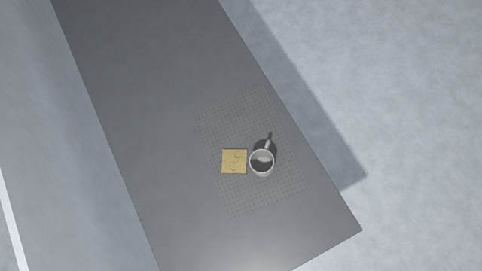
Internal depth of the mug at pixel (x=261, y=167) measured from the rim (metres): 0.08
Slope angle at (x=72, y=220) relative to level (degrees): 90
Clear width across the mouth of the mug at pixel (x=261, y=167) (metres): 0.07
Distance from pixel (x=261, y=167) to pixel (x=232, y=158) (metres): 0.10
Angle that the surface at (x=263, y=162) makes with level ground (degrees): 0
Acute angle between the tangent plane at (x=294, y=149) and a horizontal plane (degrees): 4
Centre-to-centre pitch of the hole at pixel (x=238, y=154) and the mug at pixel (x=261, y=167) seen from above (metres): 0.09
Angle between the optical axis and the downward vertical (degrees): 18
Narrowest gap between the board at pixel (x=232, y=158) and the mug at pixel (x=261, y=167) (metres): 0.02
